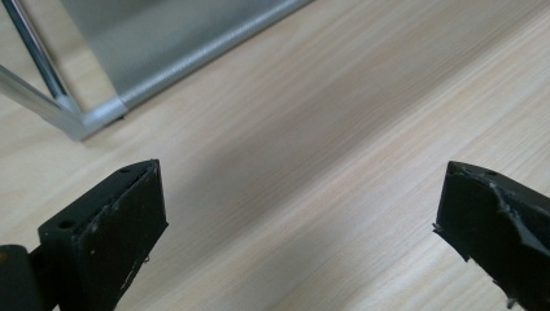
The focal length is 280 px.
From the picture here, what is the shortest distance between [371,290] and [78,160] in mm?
187

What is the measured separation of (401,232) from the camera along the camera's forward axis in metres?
0.16

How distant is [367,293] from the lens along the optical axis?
0.15 meters

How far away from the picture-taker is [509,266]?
0.214 feet

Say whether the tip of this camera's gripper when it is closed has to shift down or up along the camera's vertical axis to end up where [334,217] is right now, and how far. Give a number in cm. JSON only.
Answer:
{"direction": "down", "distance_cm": 2.8}

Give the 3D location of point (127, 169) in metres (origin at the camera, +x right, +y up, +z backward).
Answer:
(-0.042, -0.004, -0.080)

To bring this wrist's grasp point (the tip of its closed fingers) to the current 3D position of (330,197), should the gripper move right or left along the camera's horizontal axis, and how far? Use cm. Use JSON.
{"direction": "right", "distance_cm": 2.3}

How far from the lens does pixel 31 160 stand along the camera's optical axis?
0.17 meters

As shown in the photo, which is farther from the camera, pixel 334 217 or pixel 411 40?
pixel 411 40

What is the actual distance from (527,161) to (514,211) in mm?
146

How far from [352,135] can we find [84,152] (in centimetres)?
16.7

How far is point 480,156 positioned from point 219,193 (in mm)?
162

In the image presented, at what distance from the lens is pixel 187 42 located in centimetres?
19.3

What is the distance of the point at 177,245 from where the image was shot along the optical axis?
0.517 ft

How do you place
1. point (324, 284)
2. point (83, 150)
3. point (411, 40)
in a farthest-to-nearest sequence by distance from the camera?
point (411, 40)
point (83, 150)
point (324, 284)

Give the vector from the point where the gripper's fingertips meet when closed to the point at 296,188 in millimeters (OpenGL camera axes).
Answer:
(3, -12, -55)

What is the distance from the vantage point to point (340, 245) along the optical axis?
6.25 inches

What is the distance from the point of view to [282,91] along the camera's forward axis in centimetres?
18.8

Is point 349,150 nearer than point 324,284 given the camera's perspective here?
No

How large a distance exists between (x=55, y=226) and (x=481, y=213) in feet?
0.32

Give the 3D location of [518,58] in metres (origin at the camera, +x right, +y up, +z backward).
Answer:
(0.168, 0.067, -0.193)

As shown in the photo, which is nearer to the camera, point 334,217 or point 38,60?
point 334,217

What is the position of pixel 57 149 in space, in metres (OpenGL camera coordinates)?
(-0.135, 0.004, -0.173)

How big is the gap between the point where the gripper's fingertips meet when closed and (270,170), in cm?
6.0

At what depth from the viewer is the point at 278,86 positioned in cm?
18.9

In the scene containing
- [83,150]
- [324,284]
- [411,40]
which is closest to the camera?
[324,284]

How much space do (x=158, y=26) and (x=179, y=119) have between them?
0.241 feet
